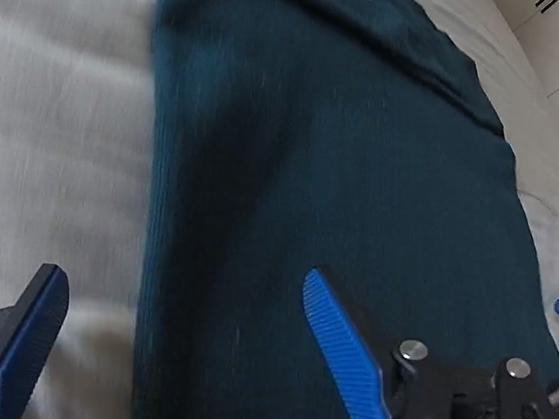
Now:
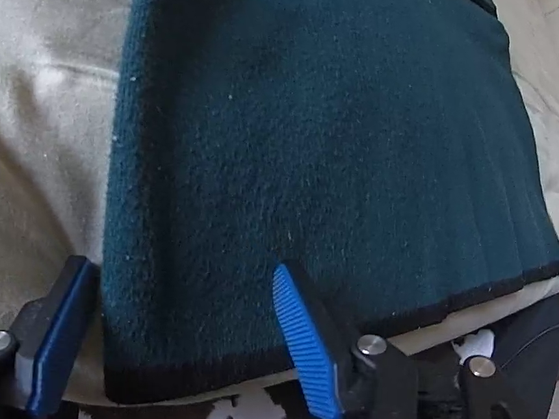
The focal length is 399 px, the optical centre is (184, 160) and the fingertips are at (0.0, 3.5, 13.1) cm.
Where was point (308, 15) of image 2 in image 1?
[317, 217]
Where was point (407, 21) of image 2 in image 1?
[415, 185]
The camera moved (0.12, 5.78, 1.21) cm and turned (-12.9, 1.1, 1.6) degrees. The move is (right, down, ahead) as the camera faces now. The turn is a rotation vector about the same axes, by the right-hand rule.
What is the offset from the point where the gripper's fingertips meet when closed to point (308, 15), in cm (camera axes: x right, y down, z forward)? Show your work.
In image 1: (317, 217)
Lens distortion: too large to triangulate
Depth by eye ≈ 19.1 cm
Right of the camera ≈ 6.5 cm
Down from the camera ≈ -7.6 cm
From the fingertips = (right, down, depth) - fingertips = (6.5, -7.6, 19.1) - (0.0, 3.5, 13.1) = (6.5, -11.1, 6.0) cm
Would closing now pinch that exact spot? no
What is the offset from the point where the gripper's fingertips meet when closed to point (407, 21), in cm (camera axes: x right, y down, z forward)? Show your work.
In image 1: (415, 185)
Lens distortion: too large to triangulate
Depth by eye ≈ 24.6 cm
Right of the camera ≈ 16.3 cm
Down from the camera ≈ -10.2 cm
From the fingertips = (right, down, depth) - fingertips = (16.3, -10.2, 24.6) - (0.0, 3.5, 13.1) = (16.3, -13.7, 11.5) cm
Would closing now pinch that exact spot? no
